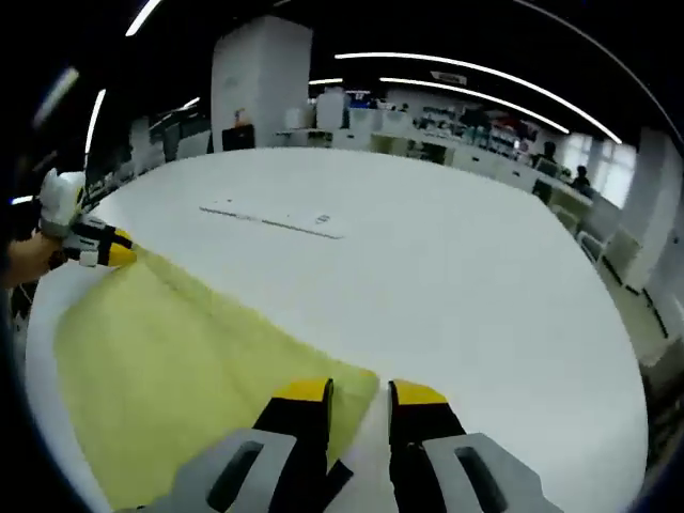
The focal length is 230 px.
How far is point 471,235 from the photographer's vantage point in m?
0.282

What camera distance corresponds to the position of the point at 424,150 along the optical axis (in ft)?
13.431

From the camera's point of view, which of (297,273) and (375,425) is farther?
(297,273)

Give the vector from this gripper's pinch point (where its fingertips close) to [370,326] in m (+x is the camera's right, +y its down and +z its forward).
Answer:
(0.000, -0.018, 0.036)

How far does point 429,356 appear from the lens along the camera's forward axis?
0.143 m

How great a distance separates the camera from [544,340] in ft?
0.479

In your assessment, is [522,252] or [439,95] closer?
[522,252]

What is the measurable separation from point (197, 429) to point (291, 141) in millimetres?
2974

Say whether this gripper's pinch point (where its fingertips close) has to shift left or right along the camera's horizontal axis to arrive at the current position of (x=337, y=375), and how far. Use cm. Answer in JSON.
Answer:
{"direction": "left", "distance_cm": 2.2}

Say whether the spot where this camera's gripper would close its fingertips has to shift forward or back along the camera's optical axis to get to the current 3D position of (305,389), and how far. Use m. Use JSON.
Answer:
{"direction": "back", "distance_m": 0.034}

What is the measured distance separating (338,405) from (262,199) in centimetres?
34.6

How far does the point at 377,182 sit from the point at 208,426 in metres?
0.463

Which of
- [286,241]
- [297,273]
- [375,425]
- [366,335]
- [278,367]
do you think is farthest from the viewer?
[286,241]

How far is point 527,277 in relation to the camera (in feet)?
0.706

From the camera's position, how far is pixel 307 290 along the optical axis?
19.0 cm

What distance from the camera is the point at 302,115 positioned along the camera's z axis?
1.964 m

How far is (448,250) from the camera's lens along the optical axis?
0.247 meters

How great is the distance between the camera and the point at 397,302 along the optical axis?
0.599 feet

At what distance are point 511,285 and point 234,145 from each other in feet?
9.190

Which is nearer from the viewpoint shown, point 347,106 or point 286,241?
point 286,241

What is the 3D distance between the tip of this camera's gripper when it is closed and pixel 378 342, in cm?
2.7

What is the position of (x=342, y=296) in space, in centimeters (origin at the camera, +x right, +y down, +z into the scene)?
(-1.0, 1.7, 18.6)

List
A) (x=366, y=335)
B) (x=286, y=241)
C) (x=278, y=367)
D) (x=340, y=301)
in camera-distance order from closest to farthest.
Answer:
(x=278, y=367), (x=366, y=335), (x=340, y=301), (x=286, y=241)

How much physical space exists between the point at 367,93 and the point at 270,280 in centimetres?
505.1

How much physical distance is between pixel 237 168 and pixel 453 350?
0.712 meters

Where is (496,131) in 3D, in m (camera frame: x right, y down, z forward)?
(3.380, -3.430, 3.812)

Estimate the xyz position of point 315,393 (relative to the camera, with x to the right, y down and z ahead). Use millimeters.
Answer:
(-17, 52, 90)
